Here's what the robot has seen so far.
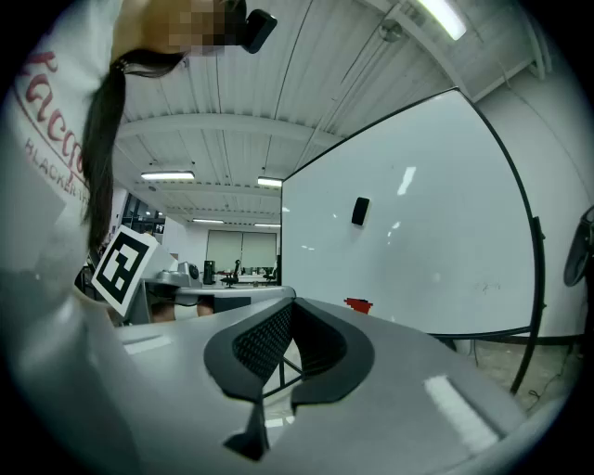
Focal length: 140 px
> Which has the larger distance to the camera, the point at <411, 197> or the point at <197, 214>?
point at <197, 214>
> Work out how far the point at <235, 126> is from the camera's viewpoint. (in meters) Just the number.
1.42
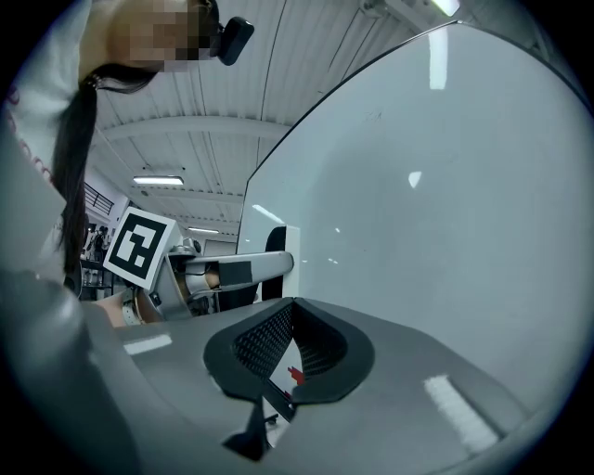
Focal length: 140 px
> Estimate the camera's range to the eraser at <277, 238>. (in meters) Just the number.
0.17
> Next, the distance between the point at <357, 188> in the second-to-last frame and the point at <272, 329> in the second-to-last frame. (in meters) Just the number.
0.59
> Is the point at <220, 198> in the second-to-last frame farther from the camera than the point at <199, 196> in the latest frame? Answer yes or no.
yes
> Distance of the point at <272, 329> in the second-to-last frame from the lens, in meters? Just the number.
0.08
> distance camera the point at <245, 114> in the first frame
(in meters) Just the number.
1.41
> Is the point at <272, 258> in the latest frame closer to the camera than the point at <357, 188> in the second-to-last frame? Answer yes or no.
yes
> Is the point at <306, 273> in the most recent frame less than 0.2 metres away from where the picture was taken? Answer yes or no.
no
